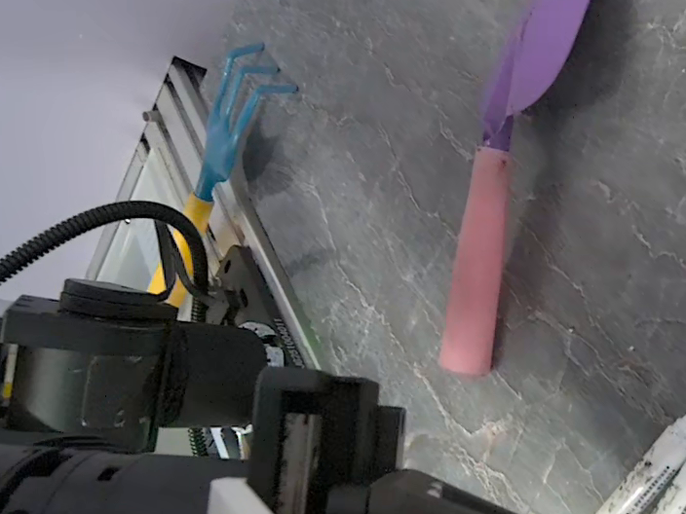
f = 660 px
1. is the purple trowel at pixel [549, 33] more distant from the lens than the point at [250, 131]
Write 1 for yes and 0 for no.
0
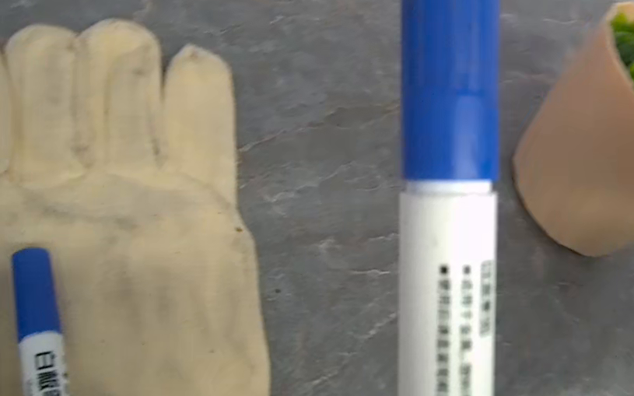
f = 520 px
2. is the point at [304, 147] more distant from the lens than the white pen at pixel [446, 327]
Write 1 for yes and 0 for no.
1
